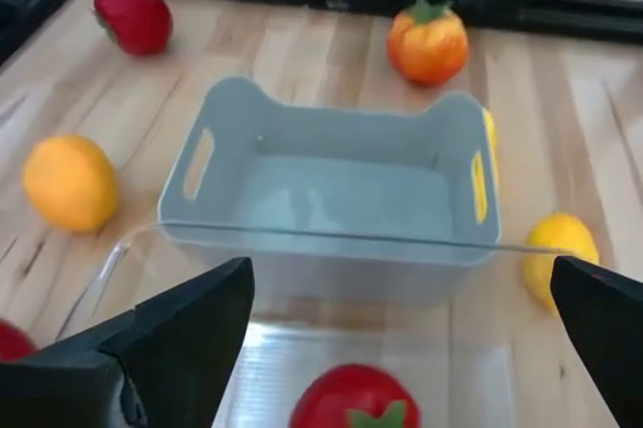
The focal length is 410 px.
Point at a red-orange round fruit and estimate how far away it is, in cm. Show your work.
Position in the image: (427, 39)
Edges: (398, 14), (456, 72)
Apparent size = √((456 - 398)² + (72 - 14)²) = 82 px
True size ≈ 8.0 cm
Distance = focal length · true size / apparent size = 410 · 8.0 / 82 = 40.0 cm
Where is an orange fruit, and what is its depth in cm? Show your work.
Position in the image: (69, 180)
Edges: (35, 146), (107, 218)
Apparent size = √((107 - 35)² + (218 - 146)²) = 102 px
True size ≈ 6.8 cm
Distance = focal length · true size / apparent size = 410 · 6.8 / 102 = 27.3 cm
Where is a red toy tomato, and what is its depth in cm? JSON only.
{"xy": [355, 397], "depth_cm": 19.7}
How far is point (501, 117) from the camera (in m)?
0.399
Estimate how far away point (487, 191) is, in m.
0.257
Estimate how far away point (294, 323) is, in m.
0.272
